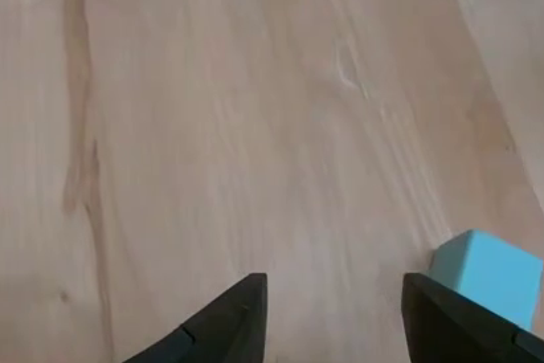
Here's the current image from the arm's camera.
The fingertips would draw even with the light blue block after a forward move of 3.8 cm.
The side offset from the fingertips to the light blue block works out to 5.6 cm right.
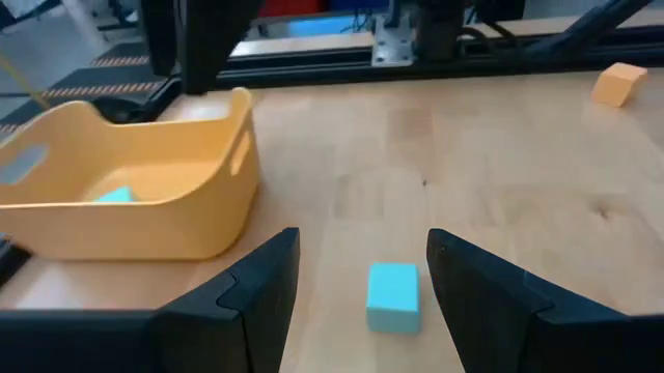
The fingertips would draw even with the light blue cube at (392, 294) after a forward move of 6.4 cm.
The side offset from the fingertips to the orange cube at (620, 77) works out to 26.5 cm right.
